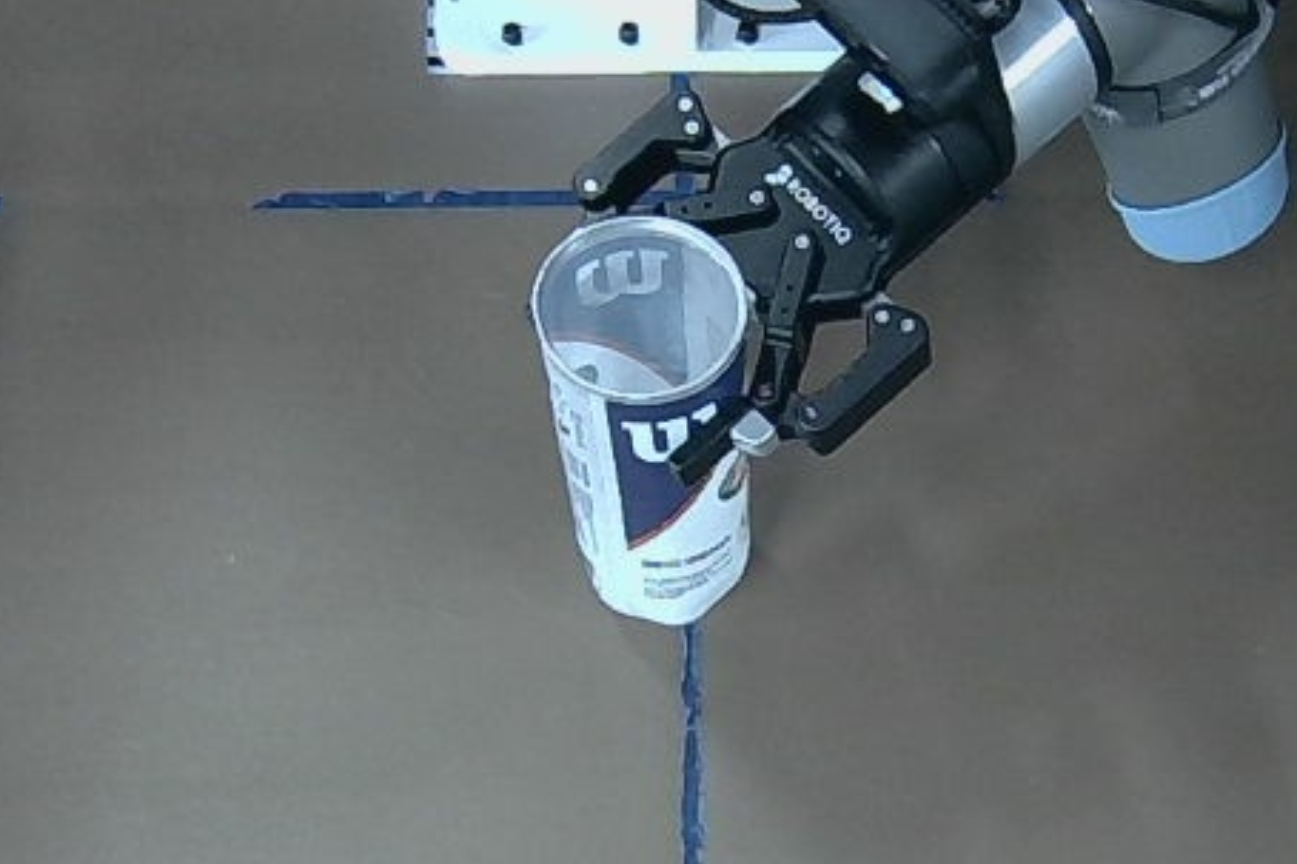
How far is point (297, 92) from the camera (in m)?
1.012
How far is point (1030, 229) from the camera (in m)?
0.997
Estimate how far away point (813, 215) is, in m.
0.732
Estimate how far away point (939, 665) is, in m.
0.891
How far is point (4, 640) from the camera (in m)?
0.877
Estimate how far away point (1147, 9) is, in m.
0.730
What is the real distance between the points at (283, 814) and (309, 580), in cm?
11.4
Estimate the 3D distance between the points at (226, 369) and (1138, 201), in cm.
43.5
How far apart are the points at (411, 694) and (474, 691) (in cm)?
2.8
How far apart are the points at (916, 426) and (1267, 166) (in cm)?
20.7
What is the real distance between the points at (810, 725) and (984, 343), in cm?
22.5
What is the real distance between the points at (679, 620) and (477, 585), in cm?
9.7
